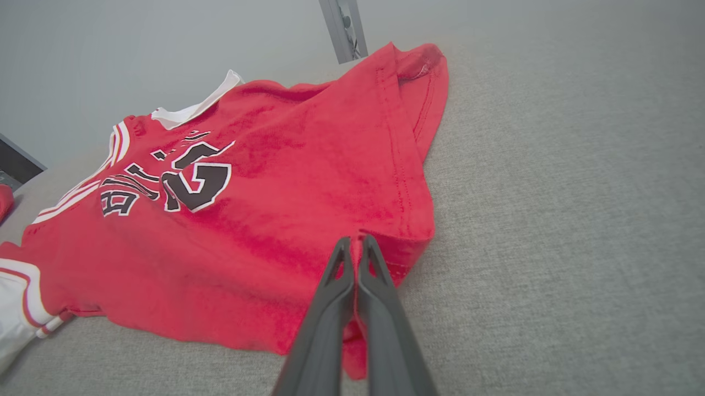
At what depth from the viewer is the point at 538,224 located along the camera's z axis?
13.6 centimetres

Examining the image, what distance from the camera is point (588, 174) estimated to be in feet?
0.474

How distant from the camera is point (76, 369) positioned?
0.165 m

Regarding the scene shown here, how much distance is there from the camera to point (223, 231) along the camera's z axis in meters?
0.178

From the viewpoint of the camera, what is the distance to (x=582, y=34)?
24.0cm

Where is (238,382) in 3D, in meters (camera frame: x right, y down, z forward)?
(-0.056, 0.081, 0.133)

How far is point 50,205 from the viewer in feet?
1.082

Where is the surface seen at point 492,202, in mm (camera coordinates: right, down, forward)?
(79, -10, 150)

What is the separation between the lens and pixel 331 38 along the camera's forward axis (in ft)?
1.892

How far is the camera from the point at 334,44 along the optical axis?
0.586 m

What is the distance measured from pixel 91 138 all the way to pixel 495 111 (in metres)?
0.978

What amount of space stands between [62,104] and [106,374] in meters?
0.843

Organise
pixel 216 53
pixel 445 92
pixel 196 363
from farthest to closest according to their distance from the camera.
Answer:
1. pixel 216 53
2. pixel 445 92
3. pixel 196 363

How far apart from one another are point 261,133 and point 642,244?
0.818 feet

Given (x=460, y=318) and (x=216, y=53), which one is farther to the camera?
(x=216, y=53)

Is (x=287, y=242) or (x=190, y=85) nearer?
(x=287, y=242)

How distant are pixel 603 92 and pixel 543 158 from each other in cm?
8.4

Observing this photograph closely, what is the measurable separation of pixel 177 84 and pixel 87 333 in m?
0.647

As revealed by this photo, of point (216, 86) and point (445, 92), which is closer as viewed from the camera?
point (445, 92)

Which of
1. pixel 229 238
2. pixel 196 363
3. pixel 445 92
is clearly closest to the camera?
pixel 196 363

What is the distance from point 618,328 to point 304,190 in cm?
17.4

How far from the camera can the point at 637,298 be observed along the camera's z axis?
106 mm

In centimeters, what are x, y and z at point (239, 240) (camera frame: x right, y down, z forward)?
(-7.1, 1.3, 17.1)
